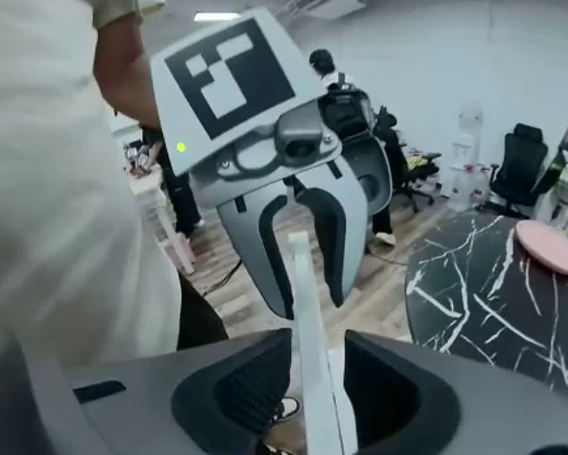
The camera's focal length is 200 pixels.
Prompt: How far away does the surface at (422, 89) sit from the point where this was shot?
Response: 2.00 metres

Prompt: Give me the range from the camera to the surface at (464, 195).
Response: 1.70 metres

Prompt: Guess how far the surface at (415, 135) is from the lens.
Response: 2.35 metres

